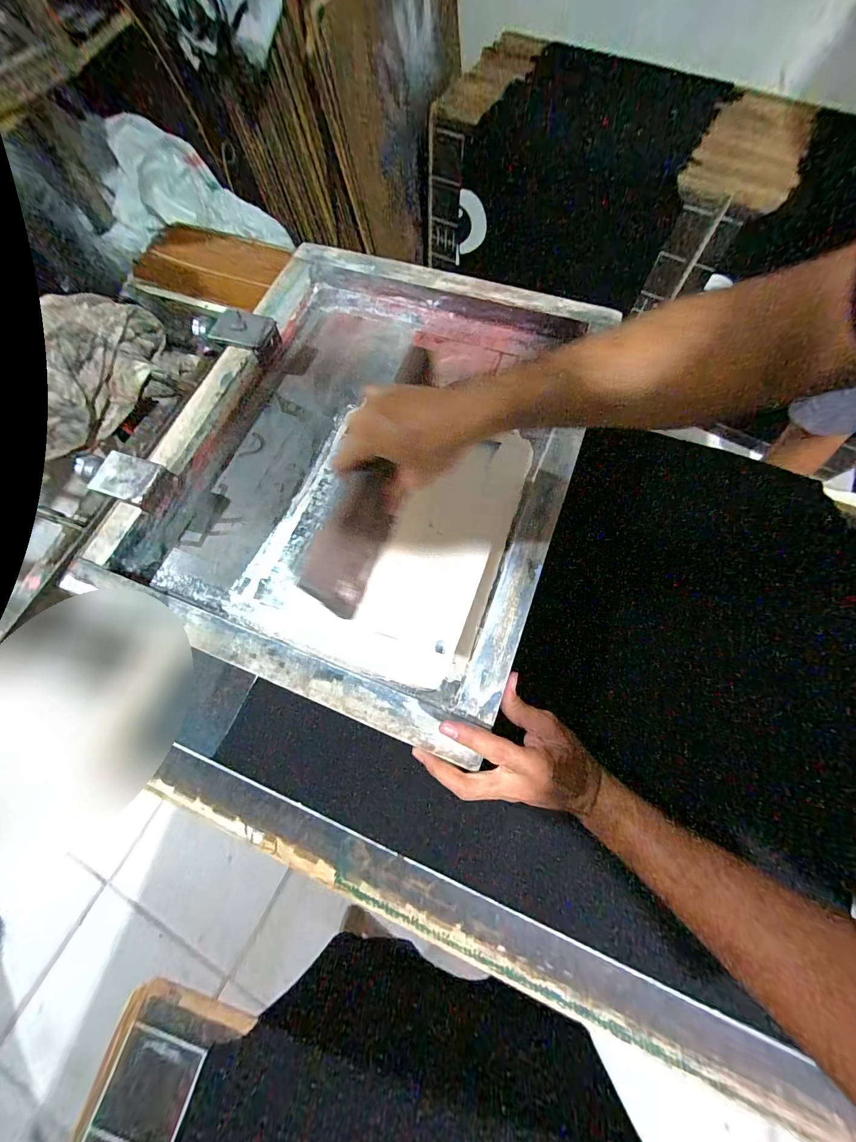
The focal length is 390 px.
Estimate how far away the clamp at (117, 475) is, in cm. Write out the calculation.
Edge pixels: (74, 459), (163, 488)
Real span ≈ 10.7 cm
Span in pixels = sqrt((163 - 74)^2 + (488 - 459)^2) = 94 px
Distance from the camera = focal length * real span / span in pixels = 390 * 10.7 / 94 = 44.4 cm
